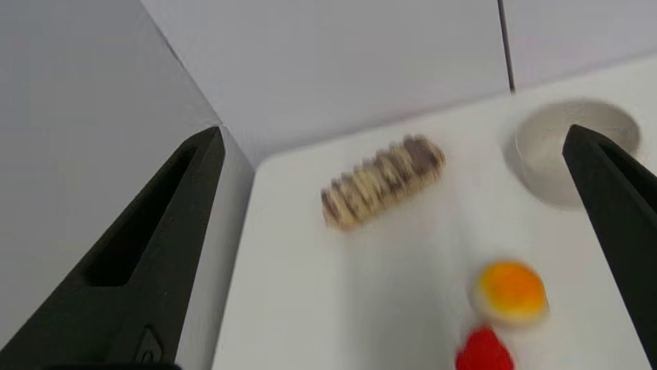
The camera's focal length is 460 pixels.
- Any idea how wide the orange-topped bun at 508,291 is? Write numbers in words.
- Six centimetres.
